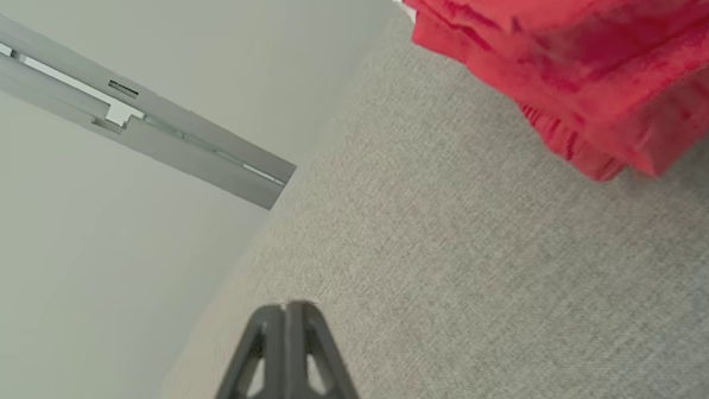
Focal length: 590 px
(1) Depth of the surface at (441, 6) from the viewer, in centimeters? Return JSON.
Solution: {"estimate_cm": 20.2}
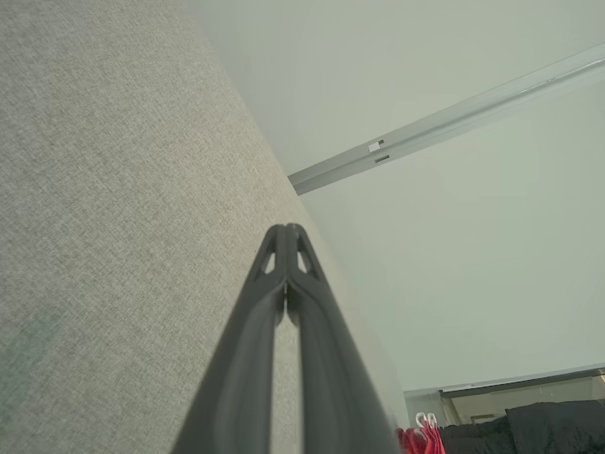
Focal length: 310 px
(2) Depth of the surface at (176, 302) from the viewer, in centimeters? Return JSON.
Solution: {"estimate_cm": 18.7}
